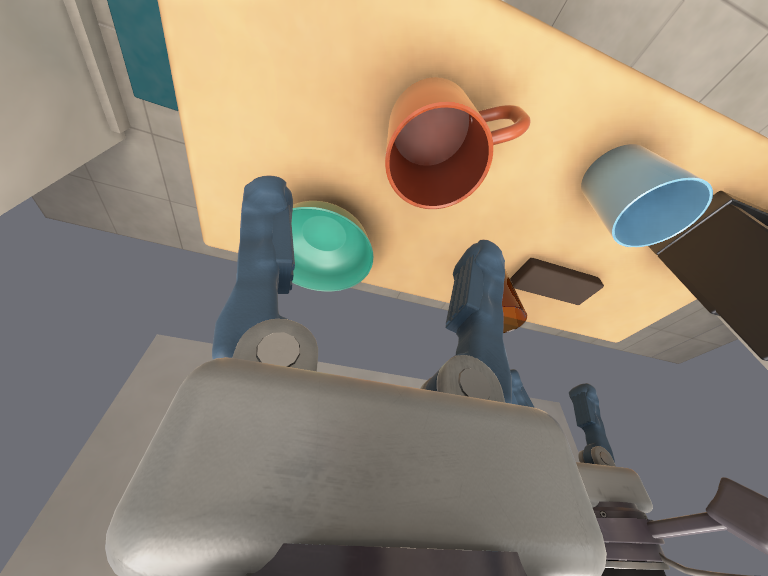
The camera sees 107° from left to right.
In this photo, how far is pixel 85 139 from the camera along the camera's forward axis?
3.025 ft

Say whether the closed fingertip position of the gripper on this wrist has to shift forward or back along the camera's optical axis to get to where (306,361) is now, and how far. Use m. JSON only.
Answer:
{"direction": "back", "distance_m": 0.056}

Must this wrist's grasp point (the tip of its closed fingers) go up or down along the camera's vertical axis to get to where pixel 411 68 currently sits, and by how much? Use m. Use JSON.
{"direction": "up", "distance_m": 0.175}

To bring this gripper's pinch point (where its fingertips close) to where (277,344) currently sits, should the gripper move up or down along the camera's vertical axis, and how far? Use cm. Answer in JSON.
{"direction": "down", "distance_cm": 3.7}

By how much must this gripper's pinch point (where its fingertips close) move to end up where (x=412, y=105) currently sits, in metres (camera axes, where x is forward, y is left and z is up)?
(0.100, -0.023, 0.117)

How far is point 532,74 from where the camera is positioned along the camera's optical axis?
0.849ft

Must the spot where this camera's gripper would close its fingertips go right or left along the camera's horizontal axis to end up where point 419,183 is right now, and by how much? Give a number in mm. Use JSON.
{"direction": "right", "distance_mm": 37}

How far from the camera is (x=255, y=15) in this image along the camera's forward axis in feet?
0.769

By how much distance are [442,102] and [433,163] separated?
4.44 inches

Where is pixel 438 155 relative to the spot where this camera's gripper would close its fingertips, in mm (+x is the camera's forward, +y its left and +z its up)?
(188, -60, 120)

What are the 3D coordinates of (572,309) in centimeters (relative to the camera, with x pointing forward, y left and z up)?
(51.1, -33.9, -3.9)

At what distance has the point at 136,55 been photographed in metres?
0.885

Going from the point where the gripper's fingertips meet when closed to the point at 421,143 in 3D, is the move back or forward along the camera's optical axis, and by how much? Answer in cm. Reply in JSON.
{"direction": "forward", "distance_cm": 17.9}

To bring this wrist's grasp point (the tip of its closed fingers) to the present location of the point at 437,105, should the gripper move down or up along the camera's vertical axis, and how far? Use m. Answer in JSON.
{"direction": "up", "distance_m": 0.107}

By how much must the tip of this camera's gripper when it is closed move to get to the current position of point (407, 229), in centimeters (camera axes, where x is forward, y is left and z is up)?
(26.9, -3.3, 5.6)

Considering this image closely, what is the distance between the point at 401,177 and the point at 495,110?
10.2 centimetres

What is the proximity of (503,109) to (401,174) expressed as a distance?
0.345 ft

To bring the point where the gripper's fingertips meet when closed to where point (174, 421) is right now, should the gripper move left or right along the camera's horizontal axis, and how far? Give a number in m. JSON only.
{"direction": "left", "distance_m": 0.028}

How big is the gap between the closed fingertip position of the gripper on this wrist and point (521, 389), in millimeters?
215

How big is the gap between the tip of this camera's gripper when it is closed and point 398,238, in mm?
285
